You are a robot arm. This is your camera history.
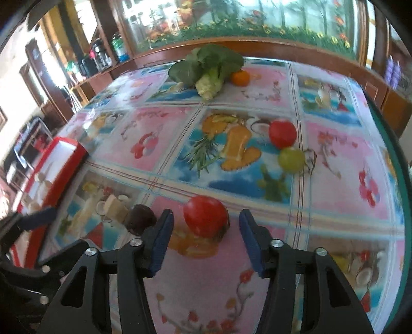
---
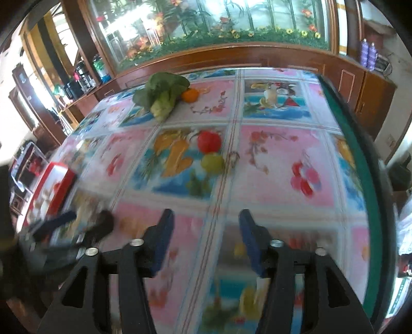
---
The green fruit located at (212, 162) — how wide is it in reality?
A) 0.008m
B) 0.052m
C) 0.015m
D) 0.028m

D

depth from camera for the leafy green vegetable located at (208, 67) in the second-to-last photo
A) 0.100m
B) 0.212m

B

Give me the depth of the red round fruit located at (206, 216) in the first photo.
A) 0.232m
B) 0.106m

B

